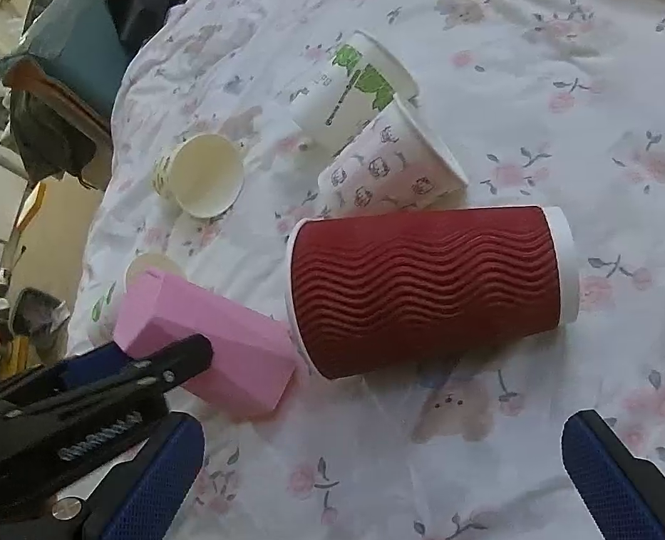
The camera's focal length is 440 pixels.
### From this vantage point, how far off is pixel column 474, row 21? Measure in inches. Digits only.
13

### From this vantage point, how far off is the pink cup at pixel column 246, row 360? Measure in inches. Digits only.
9

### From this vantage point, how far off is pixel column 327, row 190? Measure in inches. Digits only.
10

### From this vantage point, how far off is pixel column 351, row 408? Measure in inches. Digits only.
9

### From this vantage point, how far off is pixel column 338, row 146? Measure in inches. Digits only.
12

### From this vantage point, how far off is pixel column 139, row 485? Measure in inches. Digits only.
3

